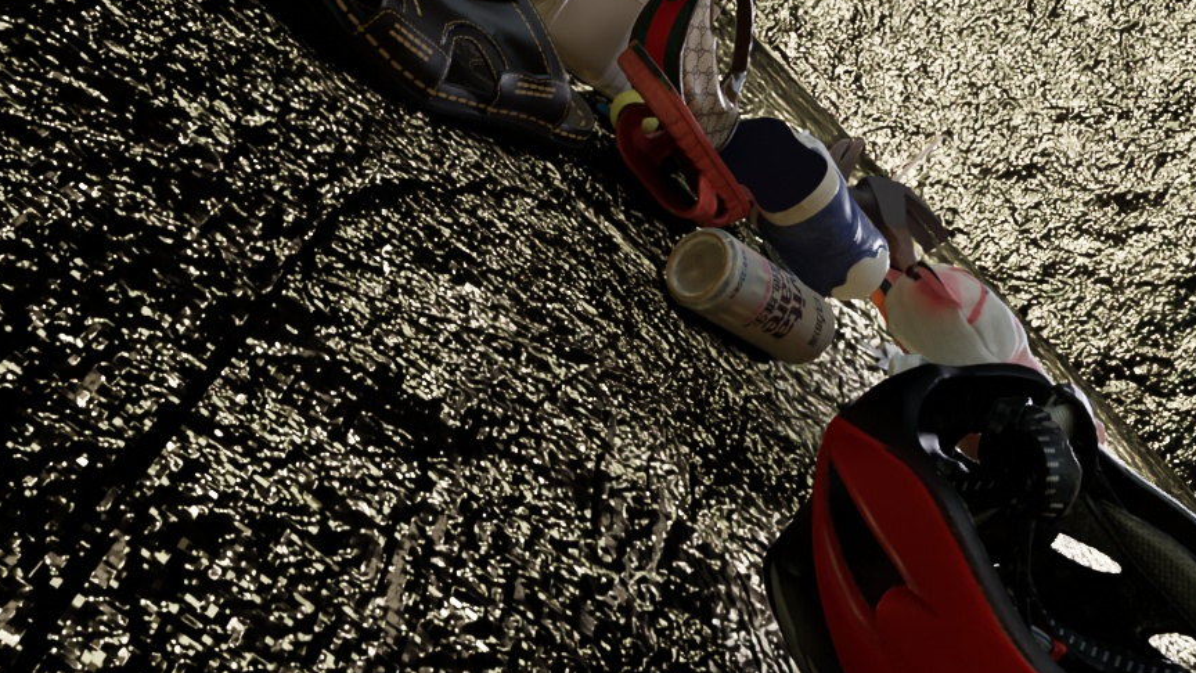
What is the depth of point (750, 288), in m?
0.806
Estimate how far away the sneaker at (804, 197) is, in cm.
108.1
